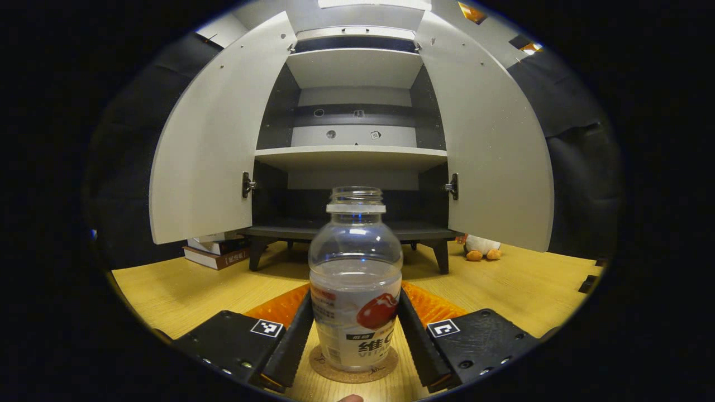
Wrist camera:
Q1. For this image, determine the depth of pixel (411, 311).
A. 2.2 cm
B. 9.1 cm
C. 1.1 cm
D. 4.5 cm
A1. B.

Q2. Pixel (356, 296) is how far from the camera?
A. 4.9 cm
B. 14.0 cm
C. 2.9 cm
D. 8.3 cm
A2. D.

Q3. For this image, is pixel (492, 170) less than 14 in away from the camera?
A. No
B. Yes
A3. B.

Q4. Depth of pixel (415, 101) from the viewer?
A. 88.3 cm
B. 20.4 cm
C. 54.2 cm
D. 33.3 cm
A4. C.

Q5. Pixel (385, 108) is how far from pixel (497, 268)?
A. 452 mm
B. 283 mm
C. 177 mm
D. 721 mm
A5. D.

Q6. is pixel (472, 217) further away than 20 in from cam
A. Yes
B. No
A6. B.

